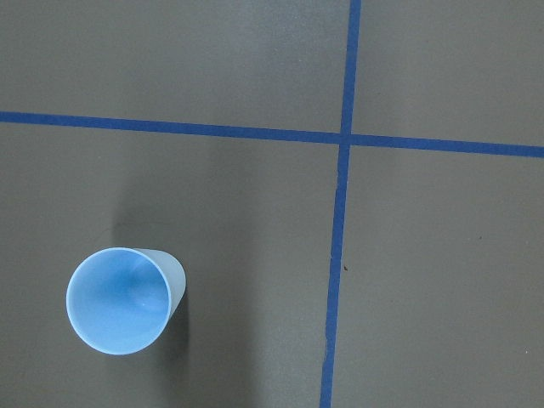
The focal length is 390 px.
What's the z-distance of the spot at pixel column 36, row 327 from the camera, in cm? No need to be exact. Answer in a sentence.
Along the camera's viewing axis, the spot at pixel column 36, row 327 is 37 centimetres out.

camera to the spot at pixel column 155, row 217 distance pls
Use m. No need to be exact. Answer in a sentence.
The spot at pixel column 155, row 217 is at a depth of 0.37 metres.

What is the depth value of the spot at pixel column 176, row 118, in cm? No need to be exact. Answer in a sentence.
Along the camera's viewing axis, the spot at pixel column 176, row 118 is 37 centimetres out.

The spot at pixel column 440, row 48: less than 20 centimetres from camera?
No.

